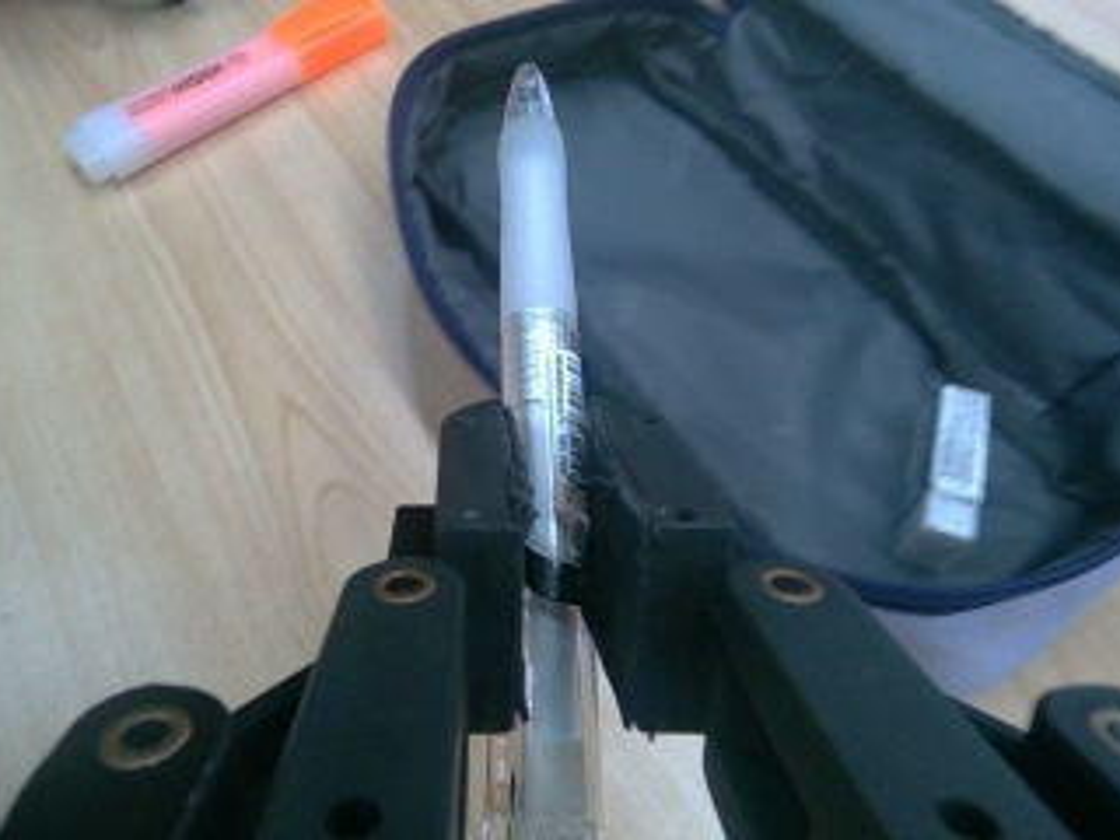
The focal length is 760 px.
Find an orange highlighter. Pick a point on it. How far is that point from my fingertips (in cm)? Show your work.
Where the fingertips would meet: at (542, 463), depth ≈ 11.2 cm
Orange highlighter: at (222, 78), depth ≈ 25.8 cm
Ahead = object depth - fingertip depth = 25.8 - 11.2 = 14.6 cm
Right of the fingertips ≈ -9.7 cm
Down from the fingertips ≈ -12.3 cm
Distance = √(ahead² + right² + down²) = √(14.6² + (-9.7)² + (-12.3)²) = 21.4 cm
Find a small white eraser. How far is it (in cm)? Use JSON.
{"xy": [950, 474], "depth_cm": 17.3}
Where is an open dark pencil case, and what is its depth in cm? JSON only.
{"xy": [862, 264], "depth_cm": 22.4}
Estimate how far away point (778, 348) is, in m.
0.21
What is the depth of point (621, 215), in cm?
23.2
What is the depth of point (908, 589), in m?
0.14
